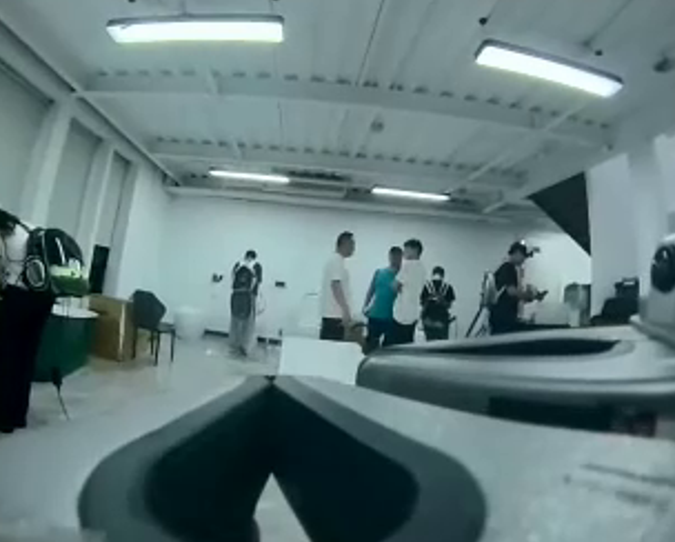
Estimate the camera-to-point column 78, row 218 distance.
3.02 meters, roughly.
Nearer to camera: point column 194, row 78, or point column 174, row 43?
Point column 174, row 43.
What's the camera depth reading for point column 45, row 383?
1.98 meters or so.
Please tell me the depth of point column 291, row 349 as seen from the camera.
About 2.70 meters.
